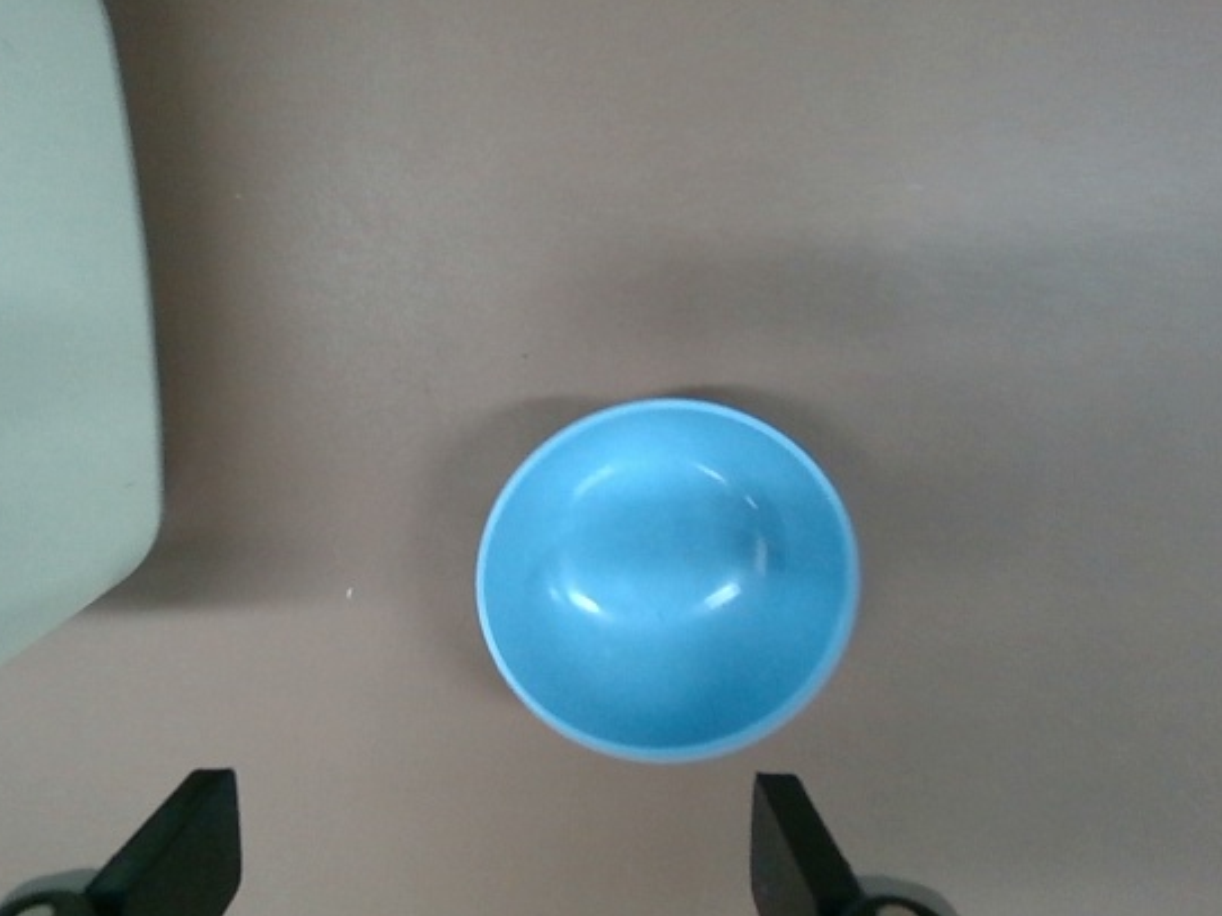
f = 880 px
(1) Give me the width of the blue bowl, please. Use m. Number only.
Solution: 0.136
